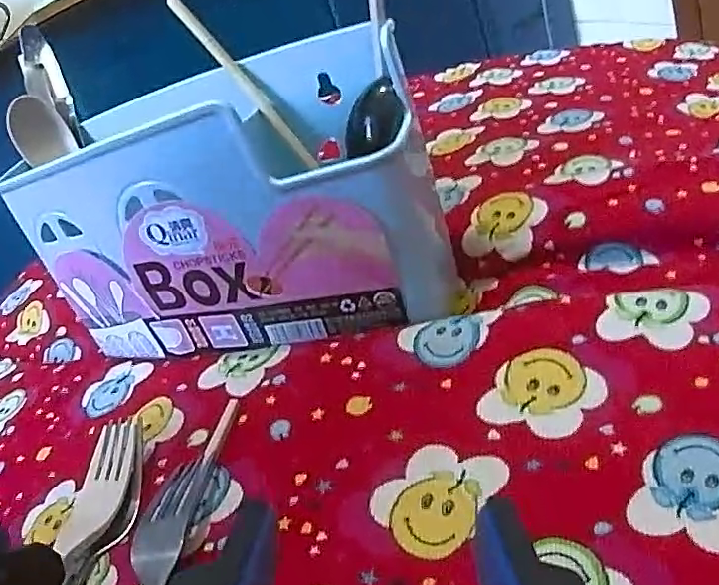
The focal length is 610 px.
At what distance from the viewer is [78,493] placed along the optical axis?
22.4 centimetres

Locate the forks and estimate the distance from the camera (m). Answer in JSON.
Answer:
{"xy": [160, 540], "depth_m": 0.176}

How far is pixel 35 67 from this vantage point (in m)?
0.278

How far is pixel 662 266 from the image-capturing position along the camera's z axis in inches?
9.16

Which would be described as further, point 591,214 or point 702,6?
point 702,6

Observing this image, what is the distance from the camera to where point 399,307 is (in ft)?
0.797

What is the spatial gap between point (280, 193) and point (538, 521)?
140mm

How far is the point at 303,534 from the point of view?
0.563ft

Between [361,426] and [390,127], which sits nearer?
[361,426]

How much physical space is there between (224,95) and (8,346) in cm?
25.4

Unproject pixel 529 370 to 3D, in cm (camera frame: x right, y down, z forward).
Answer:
(5.6, 2.5, 19.5)

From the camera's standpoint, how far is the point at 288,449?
205mm

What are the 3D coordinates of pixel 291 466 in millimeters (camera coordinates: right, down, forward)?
(-23, 58, 197)

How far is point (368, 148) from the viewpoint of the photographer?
23.4 centimetres

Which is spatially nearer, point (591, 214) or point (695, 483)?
point (695, 483)

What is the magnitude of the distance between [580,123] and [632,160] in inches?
2.57

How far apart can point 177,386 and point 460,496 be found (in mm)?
145

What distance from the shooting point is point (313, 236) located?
22.6 centimetres
